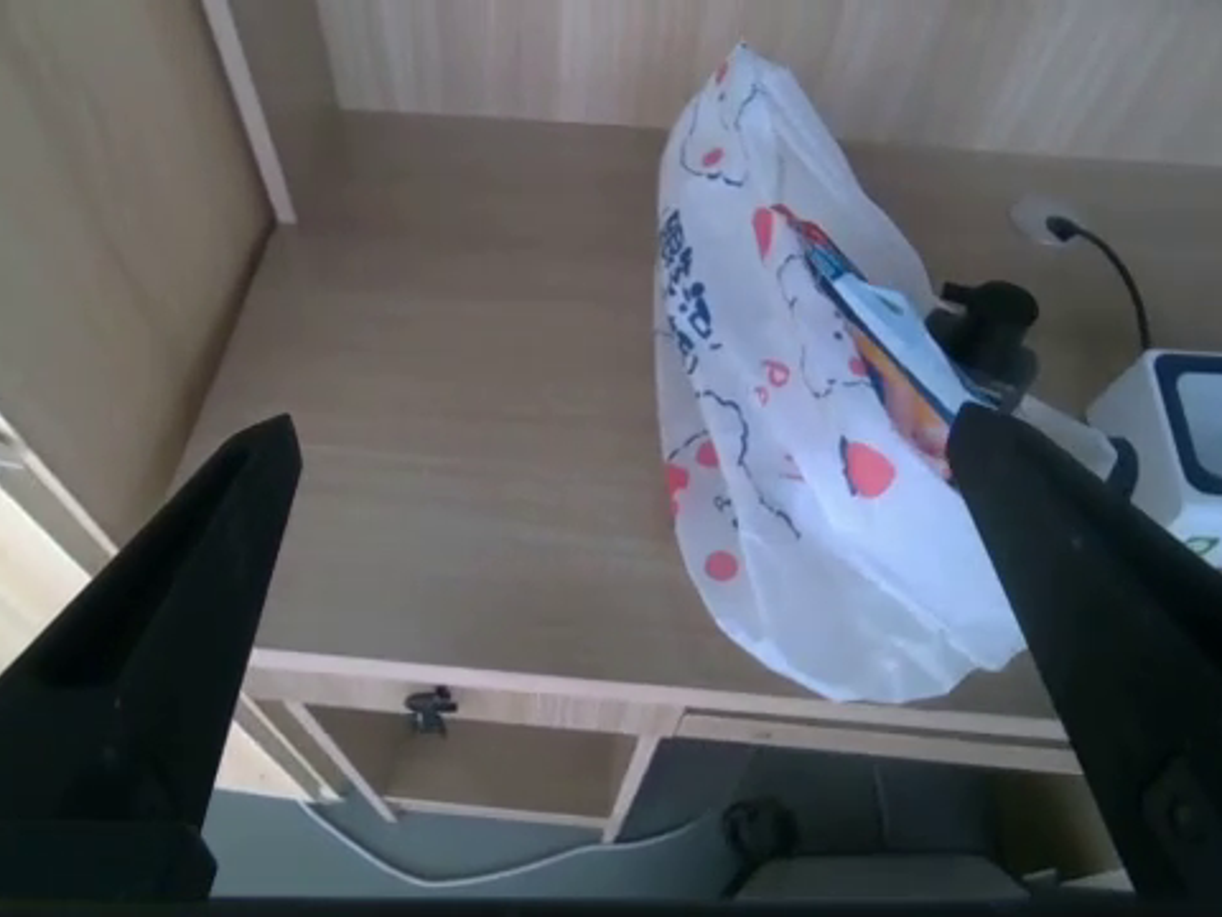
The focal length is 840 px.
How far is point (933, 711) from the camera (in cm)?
43.9
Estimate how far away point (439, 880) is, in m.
1.03
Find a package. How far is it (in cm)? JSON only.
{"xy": [810, 396], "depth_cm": 39.6}
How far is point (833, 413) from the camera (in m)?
0.39
